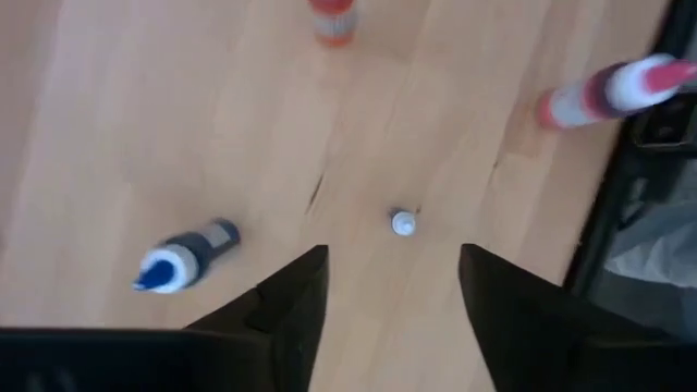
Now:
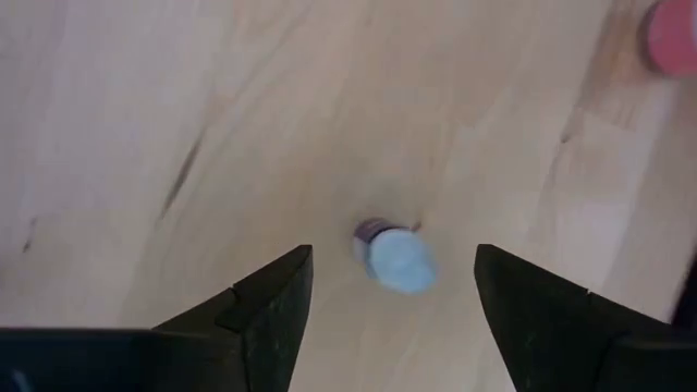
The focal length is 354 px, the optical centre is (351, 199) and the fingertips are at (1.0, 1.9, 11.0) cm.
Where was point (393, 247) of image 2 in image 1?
[399, 219]
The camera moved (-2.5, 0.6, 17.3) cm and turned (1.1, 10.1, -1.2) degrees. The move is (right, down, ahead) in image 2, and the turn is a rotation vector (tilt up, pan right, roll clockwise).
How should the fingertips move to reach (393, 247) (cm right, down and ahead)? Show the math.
In image 1: (399, 219)
Lens distortion: small
With the camera's turn undone = (399, 219) rotated by (-1.1, -10.1, 1.2) degrees = (336, 226)
Disparity in x = 336 - 393 = -57 px
Pixels from centre = 336 - 351 = -15 px
Depth = (focal length · move right - pixels from centre · move ahead) / disparity = (354 · (-2.5) - (-15) · 17.3) / (-57) = (-885 - (-259.5)) / (-57) = -625.5 / (-57) = 11.0 cm
Right of the camera = (x - centre x) · depth / focal length = (393 - 351) · 11.0 / 354 = 1.3 cm
Down from the camera = (y - centre y) · depth / focal length = (247 - 199) · 11.0 / 354 = 1.5 cm
From the fingertips = (right, down, depth) - fingertips = (1.3, 1.5, 11.0) - (1.0, 1.9, 11.0) = (0.3, -0.4, 0.0) cm
Between the fingers? yes
